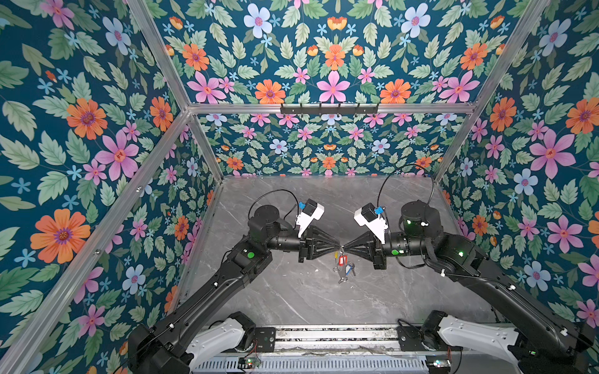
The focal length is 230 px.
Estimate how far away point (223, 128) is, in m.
1.039
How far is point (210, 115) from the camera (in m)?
0.985
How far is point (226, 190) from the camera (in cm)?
118.1
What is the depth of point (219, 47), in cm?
78.7
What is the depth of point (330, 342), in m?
0.762
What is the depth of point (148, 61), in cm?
76.3
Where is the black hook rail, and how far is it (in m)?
(319, 111), 0.935 m
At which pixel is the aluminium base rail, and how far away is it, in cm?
(368, 340), 76.3 cm
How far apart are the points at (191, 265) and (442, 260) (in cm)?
95.2
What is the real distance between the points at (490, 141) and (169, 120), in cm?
124.6
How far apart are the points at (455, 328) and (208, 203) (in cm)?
113.3
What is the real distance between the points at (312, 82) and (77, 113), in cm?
69.2
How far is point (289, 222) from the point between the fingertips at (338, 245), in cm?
14.0
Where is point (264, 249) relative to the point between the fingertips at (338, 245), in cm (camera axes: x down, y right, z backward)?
0.0, -18.3, 4.5
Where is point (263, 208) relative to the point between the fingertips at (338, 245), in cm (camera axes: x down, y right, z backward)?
-9.7, -18.2, 5.3
